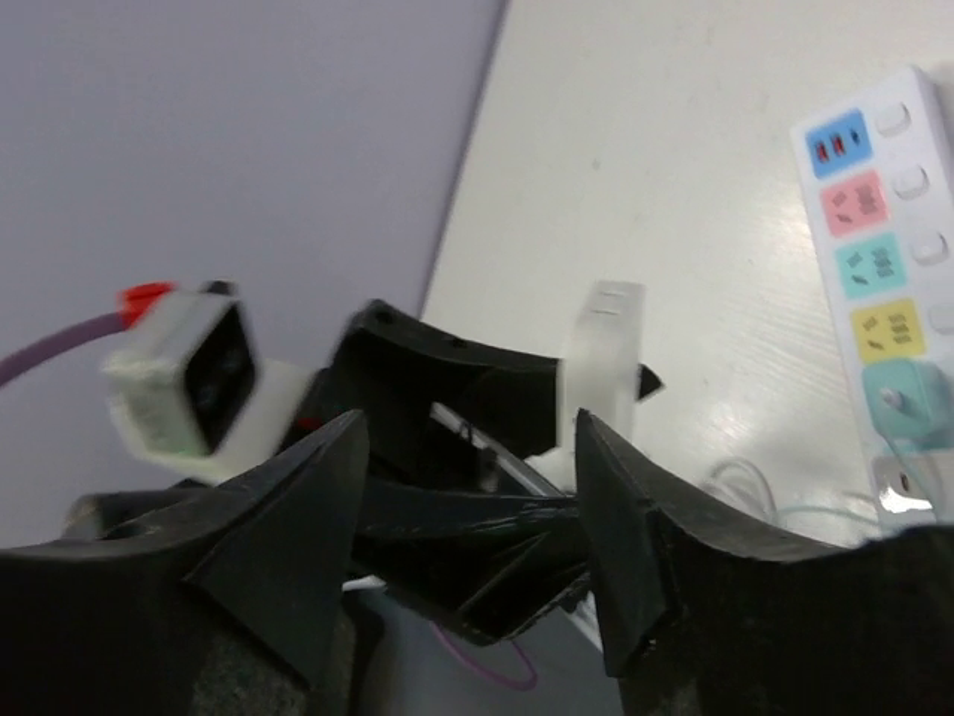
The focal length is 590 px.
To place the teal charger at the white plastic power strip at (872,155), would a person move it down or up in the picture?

up

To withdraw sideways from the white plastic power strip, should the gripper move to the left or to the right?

left

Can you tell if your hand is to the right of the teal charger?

no

